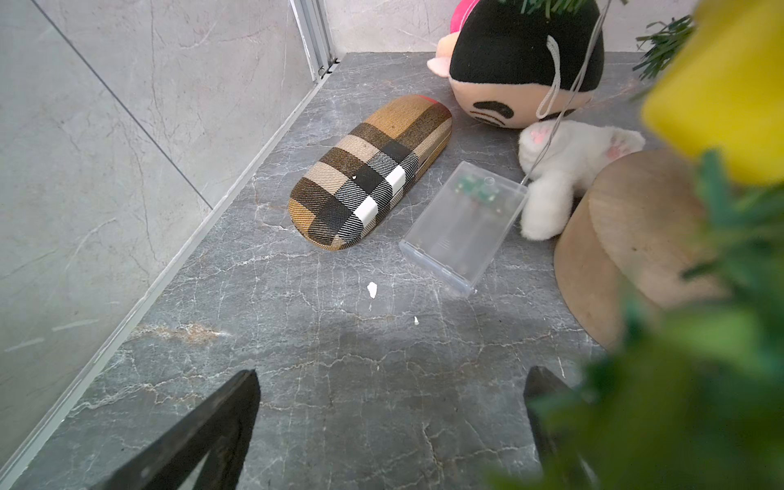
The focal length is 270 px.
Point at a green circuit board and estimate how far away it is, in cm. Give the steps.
Position in the image: (475, 191)
Edge pixels: (458, 180), (497, 197)
Size in pixels = √((497 - 458)² + (197 - 180)²) = 43 px
True size ≈ 3.1 cm
Distance from the camera = focal length × true size / size in pixels = 270 × 3.1 / 43 = 19.5 cm
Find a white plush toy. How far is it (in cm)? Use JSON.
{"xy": [569, 170], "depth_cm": 17.7}
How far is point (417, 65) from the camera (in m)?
0.350
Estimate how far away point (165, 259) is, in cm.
27.1
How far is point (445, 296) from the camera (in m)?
0.169
